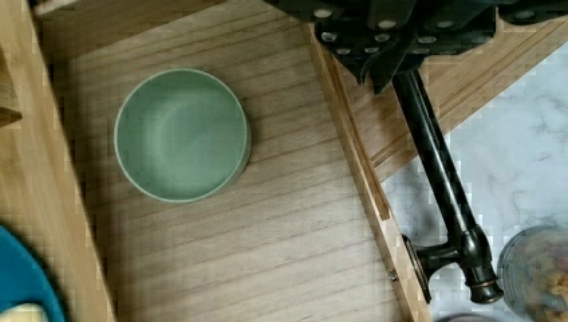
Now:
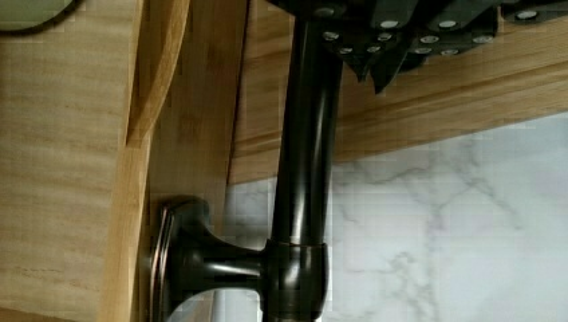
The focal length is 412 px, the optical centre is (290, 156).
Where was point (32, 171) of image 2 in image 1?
[177, 294]
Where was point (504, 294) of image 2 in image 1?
hidden
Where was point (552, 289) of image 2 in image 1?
[488, 225]
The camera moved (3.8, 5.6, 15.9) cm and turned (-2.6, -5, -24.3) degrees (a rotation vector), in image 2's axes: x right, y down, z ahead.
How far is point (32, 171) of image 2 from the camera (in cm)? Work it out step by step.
Match in image 1: (177, 294)
Lens distortion: small
With the camera's turn undone = (177, 294) rotated by (2.6, 5, 24.3) degrees = (174, 222)
Parallax in x = 174 - 32 = 142 px
Pixels from centre = 174 - 290 = -116 px
Depth = (focal length * move right - pixels from centre * move ahead) / parallax = (412 * 3.8 - (-116) * 15.9) / 142 = (1565.6 - (-1844.4)) / 142 = 3410 / 142 = 24.0 cm
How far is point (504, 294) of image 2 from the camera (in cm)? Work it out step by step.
Match in image 1: hidden, so can't triangulate
Estimated depth: about 23.3 cm
